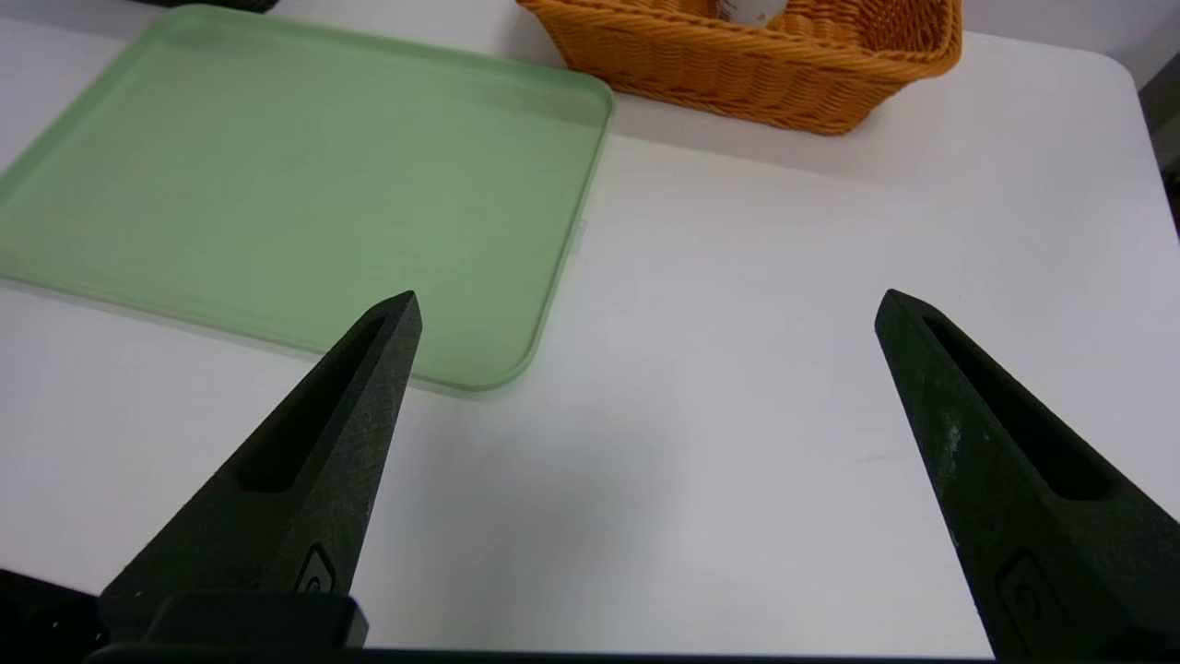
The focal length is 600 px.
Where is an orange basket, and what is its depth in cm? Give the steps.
Pixel: (800, 75)
Edge pixels: (569, 67), (951, 67)
Size in the image = 951 - 569 = 382 px
Actual size: about 25.7 cm
Depth = focal length * actual size / size in the image = 600 * 25.7 / 382 = 40.4 cm
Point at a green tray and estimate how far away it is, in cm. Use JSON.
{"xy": [292, 169], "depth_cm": 41.4}
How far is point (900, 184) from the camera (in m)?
0.42
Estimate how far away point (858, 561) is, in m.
0.30
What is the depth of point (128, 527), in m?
0.30
